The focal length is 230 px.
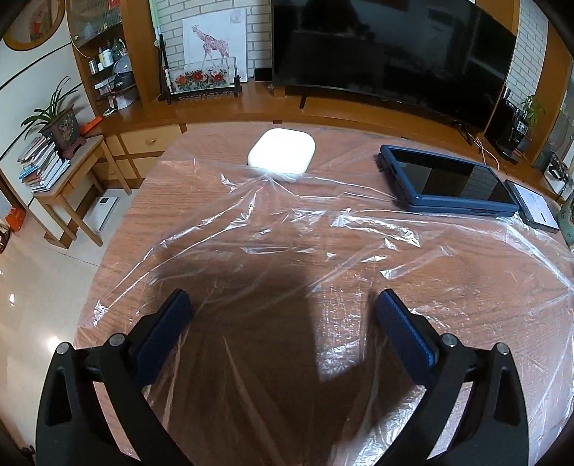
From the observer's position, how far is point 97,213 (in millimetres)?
1192

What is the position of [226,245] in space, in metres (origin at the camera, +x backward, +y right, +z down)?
(-0.130, -0.036, 0.007)

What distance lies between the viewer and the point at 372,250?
131mm

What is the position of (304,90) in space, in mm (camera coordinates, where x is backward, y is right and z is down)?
(-979, 93, -719)

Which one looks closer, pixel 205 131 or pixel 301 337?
pixel 301 337

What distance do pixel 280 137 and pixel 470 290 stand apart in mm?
182

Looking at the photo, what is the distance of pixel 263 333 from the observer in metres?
0.103

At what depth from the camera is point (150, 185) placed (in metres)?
0.159

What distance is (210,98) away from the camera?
0.993 metres

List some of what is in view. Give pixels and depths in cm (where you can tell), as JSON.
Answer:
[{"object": "white case", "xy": [282, 152], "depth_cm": 15.9}, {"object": "phone", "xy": [535, 209]}, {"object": "round wooden table", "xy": [144, 198], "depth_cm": 15.1}, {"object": "blue-cased tablet", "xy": [446, 179], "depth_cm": 14.9}]

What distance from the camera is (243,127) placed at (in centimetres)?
20.6

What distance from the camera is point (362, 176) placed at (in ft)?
0.546

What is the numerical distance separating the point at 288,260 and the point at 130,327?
10.1cm

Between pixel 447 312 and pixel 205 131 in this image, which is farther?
pixel 205 131

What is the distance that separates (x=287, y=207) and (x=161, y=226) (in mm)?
86

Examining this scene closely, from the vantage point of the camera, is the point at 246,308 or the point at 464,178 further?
the point at 464,178

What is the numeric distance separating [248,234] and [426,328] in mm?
108

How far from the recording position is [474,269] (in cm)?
12.2
